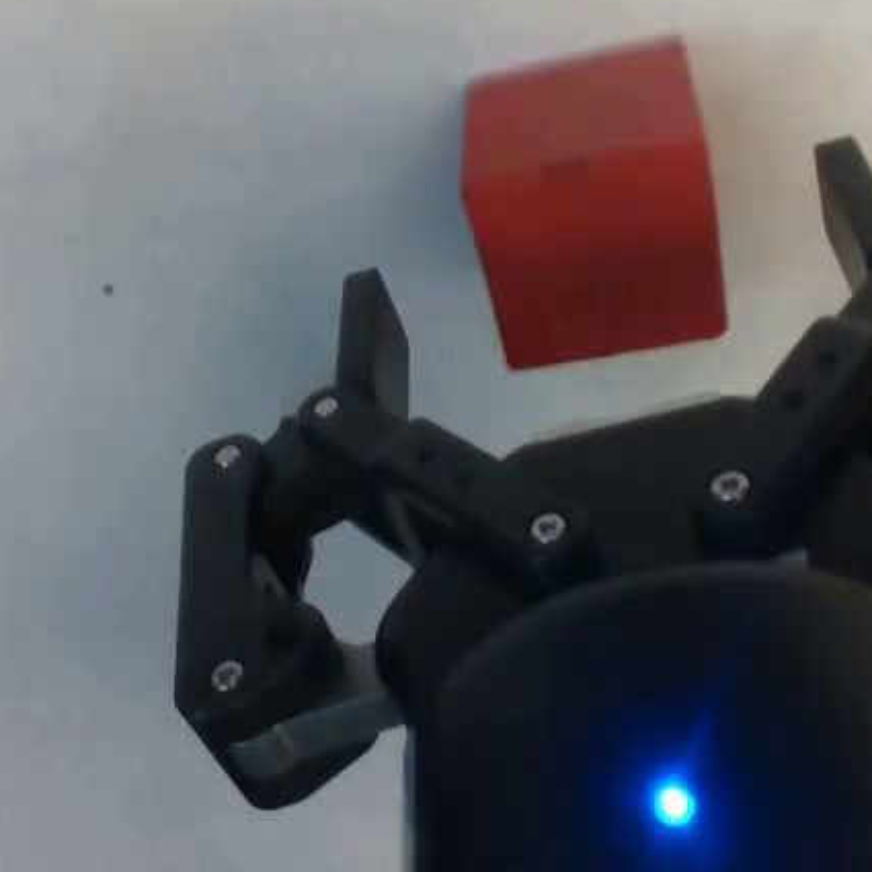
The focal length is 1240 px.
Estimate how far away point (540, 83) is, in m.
0.276
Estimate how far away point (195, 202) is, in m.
0.310
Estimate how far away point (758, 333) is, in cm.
32.5
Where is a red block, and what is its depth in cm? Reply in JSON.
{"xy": [593, 200], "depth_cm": 24.7}
